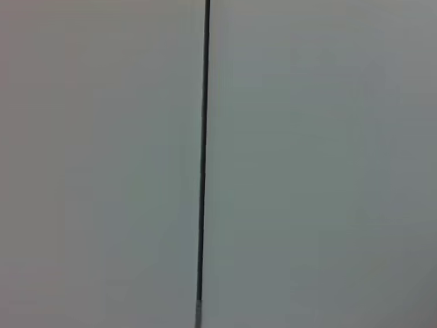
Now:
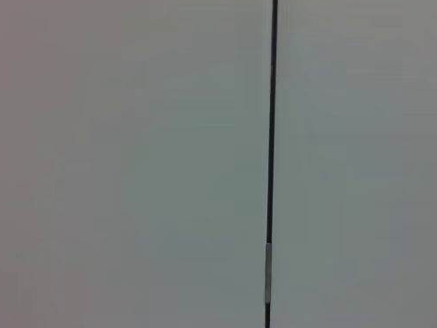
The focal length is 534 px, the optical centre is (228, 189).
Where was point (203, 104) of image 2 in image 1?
[138, 166]
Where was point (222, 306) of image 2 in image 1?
out of view
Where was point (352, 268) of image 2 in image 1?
[278, 324]
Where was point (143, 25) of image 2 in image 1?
[82, 91]
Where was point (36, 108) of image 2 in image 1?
out of view
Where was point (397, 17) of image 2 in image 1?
[316, 92]
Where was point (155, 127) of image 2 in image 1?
[91, 187]
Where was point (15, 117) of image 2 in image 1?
out of view
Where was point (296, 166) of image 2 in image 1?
[226, 226]
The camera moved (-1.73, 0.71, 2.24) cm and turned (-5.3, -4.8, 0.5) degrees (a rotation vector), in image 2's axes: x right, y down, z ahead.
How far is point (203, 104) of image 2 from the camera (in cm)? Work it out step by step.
Same point in image 1: (138, 166)
Lens distortion: small
With the camera's turn undone = (138, 166) rotated by (5.3, 4.8, -0.5) degrees = (183, 117)
Disparity in x = 183 - 203 = -20 px
Pixels from centre = 183 - 228 = -45 px
Depth = (focal length * move right - pixels from centre * move ahead) / disparity = (534 * (-1.73) - (-45) * 2.24) / (-20) = (-923.82 - (-100.8)) / (-20) = -823.02 / (-20) = 41.2 cm
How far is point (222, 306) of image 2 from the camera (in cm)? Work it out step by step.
Same point in image 1: out of view, so can't triangulate
Depth ≈ 42.1 cm
